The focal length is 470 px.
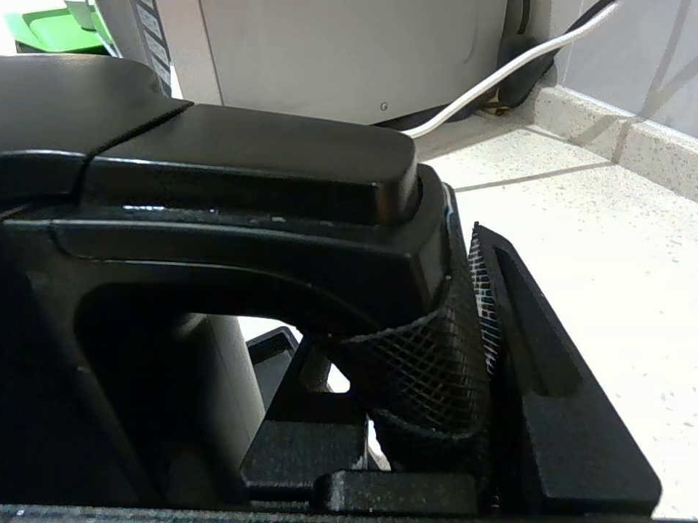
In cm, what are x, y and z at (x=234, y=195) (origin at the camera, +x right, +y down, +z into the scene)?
(-1.6, -0.9, 6.7)

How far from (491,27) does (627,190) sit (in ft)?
0.700

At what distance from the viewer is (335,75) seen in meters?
0.416

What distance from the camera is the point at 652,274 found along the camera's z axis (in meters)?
0.309

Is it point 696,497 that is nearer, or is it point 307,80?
point 696,497

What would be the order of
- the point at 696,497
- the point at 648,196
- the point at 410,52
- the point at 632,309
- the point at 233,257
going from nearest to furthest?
the point at 233,257 < the point at 696,497 < the point at 632,309 < the point at 648,196 < the point at 410,52

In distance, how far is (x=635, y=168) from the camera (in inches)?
16.43

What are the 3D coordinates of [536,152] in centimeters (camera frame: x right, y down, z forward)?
(19.1, -11.0, 46.0)

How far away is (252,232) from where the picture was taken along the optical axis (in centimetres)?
6.6

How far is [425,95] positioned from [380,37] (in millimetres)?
84

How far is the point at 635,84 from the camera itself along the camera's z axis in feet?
1.332

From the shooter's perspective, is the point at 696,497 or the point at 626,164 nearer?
the point at 696,497

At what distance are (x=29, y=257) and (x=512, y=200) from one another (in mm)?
380

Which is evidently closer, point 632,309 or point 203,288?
point 203,288

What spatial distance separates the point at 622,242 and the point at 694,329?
91 millimetres

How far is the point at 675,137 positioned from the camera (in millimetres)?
381

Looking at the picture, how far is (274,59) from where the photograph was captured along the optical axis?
0.385 metres

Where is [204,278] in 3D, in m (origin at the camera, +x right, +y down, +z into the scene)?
(-0.021, 0.003, 0.070)

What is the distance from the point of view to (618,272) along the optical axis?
31.5 cm

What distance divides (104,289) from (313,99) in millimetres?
378

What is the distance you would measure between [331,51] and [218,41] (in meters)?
0.094

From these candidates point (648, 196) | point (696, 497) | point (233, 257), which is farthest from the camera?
point (648, 196)

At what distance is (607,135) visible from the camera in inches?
17.14
